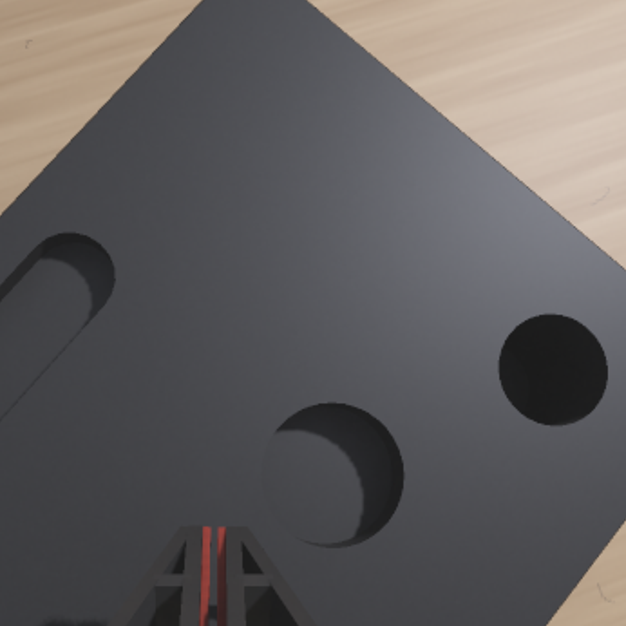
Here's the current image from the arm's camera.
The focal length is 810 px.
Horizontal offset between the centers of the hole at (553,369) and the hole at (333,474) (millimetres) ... 42
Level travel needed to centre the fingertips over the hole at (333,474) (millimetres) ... 22
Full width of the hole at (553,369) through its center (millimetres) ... 19
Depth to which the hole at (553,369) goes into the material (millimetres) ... 32
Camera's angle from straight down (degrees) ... 14
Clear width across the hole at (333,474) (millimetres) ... 24
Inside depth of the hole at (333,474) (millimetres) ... 8
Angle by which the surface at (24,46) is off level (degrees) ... 0
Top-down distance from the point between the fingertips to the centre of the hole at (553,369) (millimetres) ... 64
